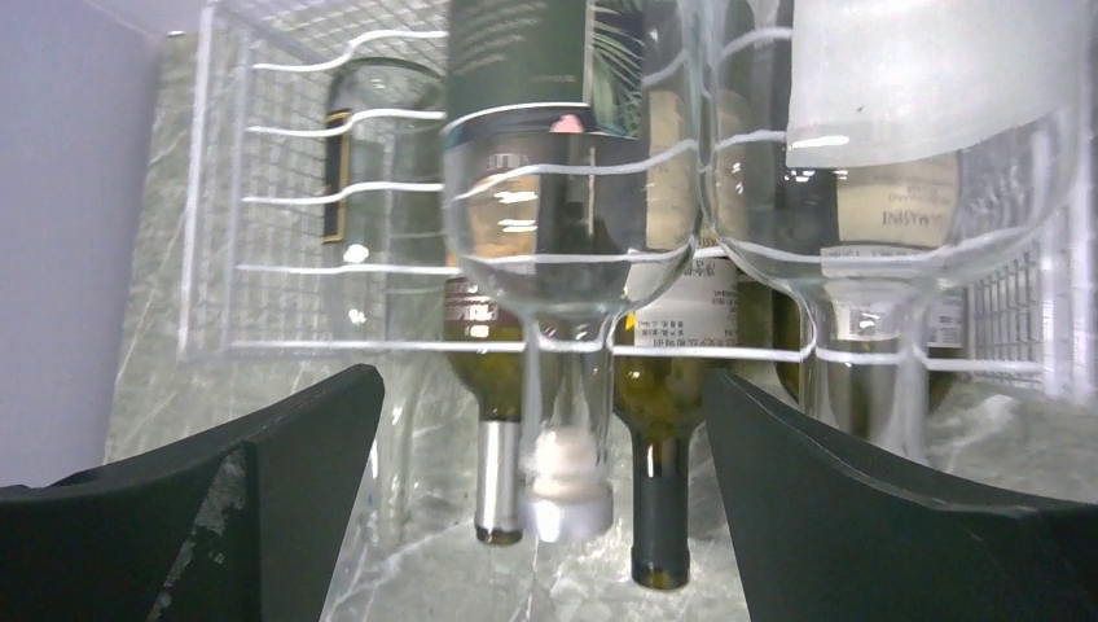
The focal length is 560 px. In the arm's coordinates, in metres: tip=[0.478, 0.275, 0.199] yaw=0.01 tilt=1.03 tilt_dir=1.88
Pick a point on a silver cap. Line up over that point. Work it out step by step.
Silver cap: pixel (570, 521)
Where the gripper would land: (606, 375)
Gap right in the image ~ -0.010 m
Gap up in the image ~ -0.048 m
Image right, in the arm's axes = (cos(yaw), sin(yaw)) = (cos(0.01), sin(0.01)) = (1.000, 0.010)
Image up, in the arm's axes = (-sin(yaw), cos(yaw)) = (-0.010, 1.000)
Move = gap right * image right + gap up * image up = -0.010 * (1.000, 0.010) + (-0.048) * (-0.010, 1.000) = (-0.010, -0.048) m
New position = tip + move = (0.478, 0.275) + (-0.010, -0.048) = (0.468, 0.227) m
Length of the move = sqrt((-0.010)**2 + (-0.048)**2) = 0.049 m
Lined up before moving (within 0.02 m)? 0.049 >= 0.02, so no
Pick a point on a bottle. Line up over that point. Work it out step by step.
Bottle: pixel (688, 318)
Where the gripper would land: (606, 375)
Gap right in the image ~ 0.010 m
Gap up in the image ~ 0.025 m
Image right, in the arm's axes = (cos(yaw), sin(yaw)) = (cos(0.01), sin(0.01)) = (1.000, 0.010)
Image up, in the arm's axes = (-sin(yaw), cos(yaw)) = (-0.010, 1.000)
Move = gap right * image right + gap up * image up = 0.010 * (1.000, 0.010) + 0.025 * (-0.010, 1.000) = (0.010, 0.025) m
New position = tip + move = (0.478, 0.275) + (0.010, 0.025) = (0.488, 0.300) m
Length of the move = sqrt(0.010**2 + 0.025**2) = 0.027 m
Lined up before moving (within 0.02 m)? 0.027 >= 0.02, so no
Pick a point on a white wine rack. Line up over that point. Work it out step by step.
White wine rack: pixel (249, 264)
Where the gripper would land: (606, 375)
Gap right in the image ~ -0.233 m
Gap up in the image ~ 0.059 m
Image right, in the arm's axes = (cos(yaw), sin(yaw)) = (cos(0.01), sin(0.01)) = (1.000, 0.010)
Image up, in the arm's axes = (-sin(yaw), cos(yaw)) = (-0.010, 1.000)
Move = gap right * image right + gap up * image up = -0.233 * (1.000, 0.010) + 0.059 * (-0.010, 1.000) = (-0.234, 0.057) m
New position = tip + move = (0.478, 0.275) + (-0.234, 0.057) = (0.244, 0.332) m
Length of the move = sqrt((-0.234)**2 + 0.057**2) = 0.241 m
Lined up before moving (within 0.02 m)? 0.241 >= 0.02, so no
